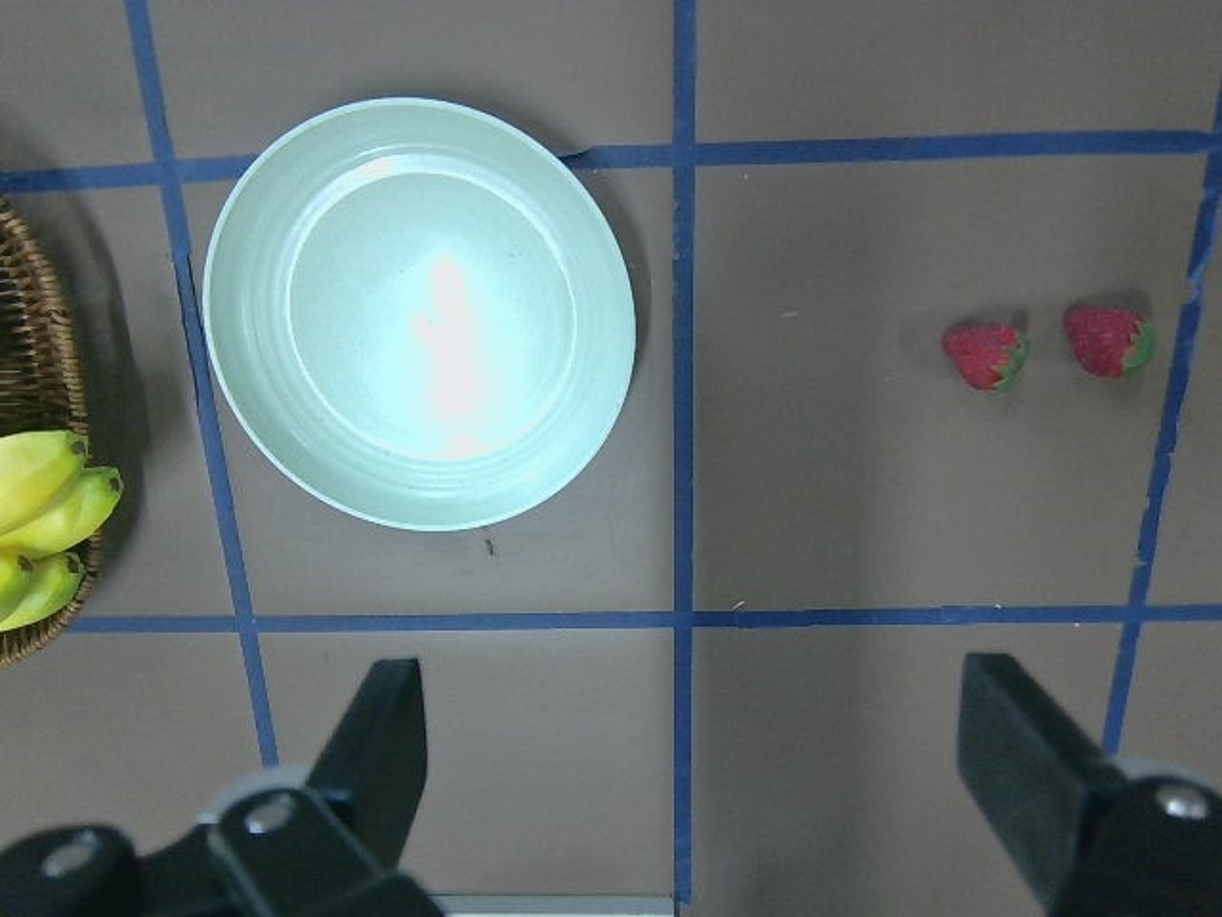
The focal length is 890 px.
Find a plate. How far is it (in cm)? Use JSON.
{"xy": [422, 323], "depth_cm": 42.3}
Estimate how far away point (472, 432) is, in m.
0.439
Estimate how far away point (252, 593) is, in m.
0.481
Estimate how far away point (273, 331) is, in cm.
42.0
